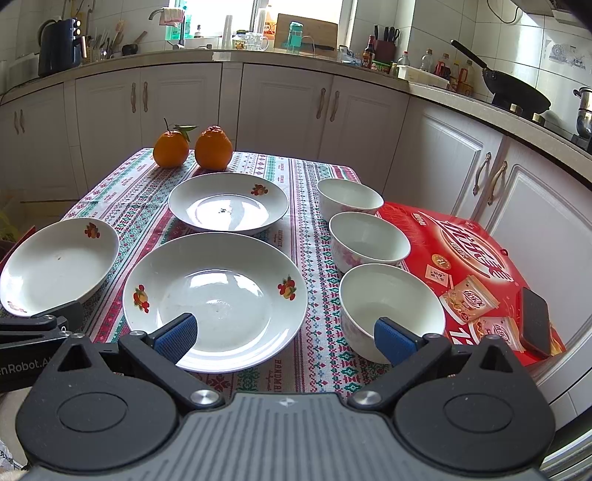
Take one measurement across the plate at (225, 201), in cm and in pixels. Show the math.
True span ≈ 18.0 cm
Edges: (168, 198), (288, 207)
Span in pixels = √((288 - 168)² + (207 - 198)²) = 120 px
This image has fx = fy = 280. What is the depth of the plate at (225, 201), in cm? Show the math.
Distance = focal length · true span / span in pixels = 280 · 18.0 / 120 = 42.0 cm
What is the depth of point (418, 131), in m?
1.001
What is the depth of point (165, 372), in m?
0.066
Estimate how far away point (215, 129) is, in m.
0.503
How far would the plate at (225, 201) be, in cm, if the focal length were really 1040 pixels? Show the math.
Distance = focal length · true span / span in pixels = 1040 · 18.0 / 120 = 156.0 cm
